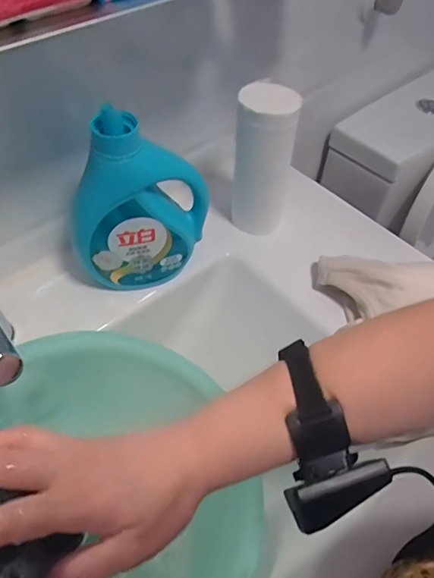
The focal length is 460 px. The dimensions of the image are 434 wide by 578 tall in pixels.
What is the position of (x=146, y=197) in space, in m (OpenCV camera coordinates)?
(-0.073, -0.095, 0.473)

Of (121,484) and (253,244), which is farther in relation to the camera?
(253,244)

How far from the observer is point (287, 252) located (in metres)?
0.66

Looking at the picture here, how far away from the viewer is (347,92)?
1.02 meters

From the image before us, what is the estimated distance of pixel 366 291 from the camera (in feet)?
1.78

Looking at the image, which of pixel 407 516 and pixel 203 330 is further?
pixel 203 330

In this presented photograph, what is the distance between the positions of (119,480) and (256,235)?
443 millimetres

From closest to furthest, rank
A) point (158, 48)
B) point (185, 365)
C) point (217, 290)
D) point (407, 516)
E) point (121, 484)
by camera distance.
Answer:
point (121, 484), point (407, 516), point (185, 365), point (158, 48), point (217, 290)

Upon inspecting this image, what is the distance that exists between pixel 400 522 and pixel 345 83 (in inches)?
35.59

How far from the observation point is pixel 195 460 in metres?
0.29

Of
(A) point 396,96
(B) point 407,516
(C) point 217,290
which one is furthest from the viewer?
(A) point 396,96

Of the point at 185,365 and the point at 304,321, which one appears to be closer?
the point at 185,365

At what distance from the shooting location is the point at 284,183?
63.0 centimetres

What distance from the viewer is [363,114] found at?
101.1cm

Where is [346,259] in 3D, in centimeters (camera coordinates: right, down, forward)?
(16.1, -3.6, 56.8)

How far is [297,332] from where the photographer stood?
61.3 cm

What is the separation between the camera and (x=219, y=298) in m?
0.65

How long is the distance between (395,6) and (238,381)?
600 mm

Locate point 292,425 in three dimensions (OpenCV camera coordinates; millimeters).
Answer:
(49, 88, 295)

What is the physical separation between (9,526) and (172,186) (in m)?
0.39

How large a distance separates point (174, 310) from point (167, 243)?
0.586 ft

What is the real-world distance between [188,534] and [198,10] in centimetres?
58.1

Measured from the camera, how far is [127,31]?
545 mm
